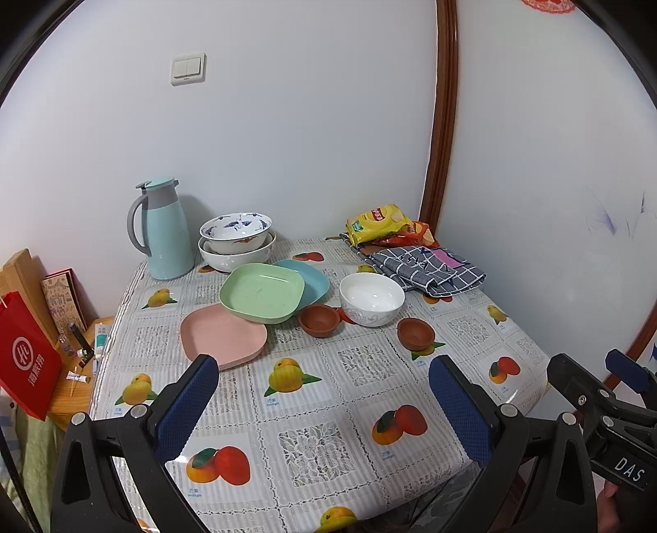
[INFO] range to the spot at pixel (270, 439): 27.1 cm.
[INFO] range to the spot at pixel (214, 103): 47.5 cm.
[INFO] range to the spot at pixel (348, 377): 36.4 cm.
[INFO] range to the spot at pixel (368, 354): 40.7 cm.
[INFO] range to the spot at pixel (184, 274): 56.2 cm.
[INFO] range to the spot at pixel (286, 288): 47.0 cm.
